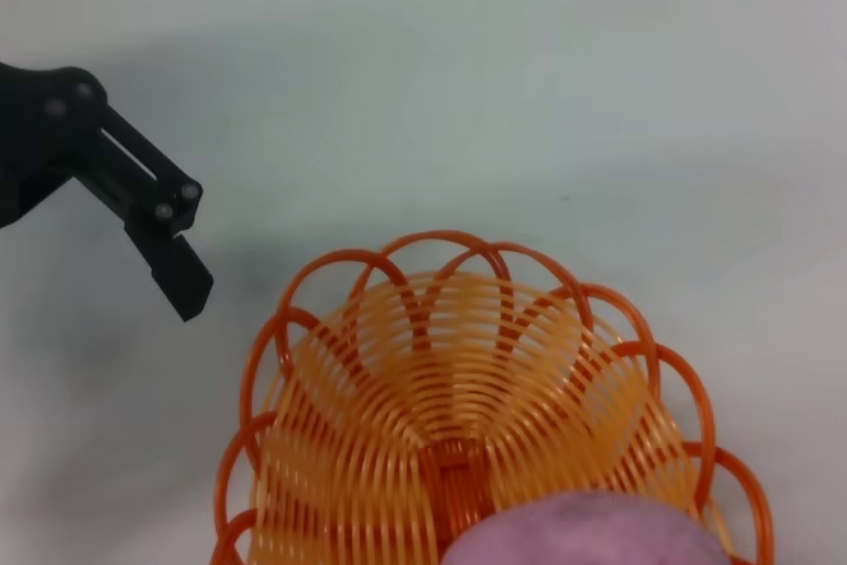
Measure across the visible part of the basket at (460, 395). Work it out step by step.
Physical size ≈ 11.9 cm
Opposite edges: (240, 400), (708, 400)
Size in the image = 708 − 240 = 468 px
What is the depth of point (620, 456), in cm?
24.7
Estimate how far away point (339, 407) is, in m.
0.266
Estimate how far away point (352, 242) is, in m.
0.338
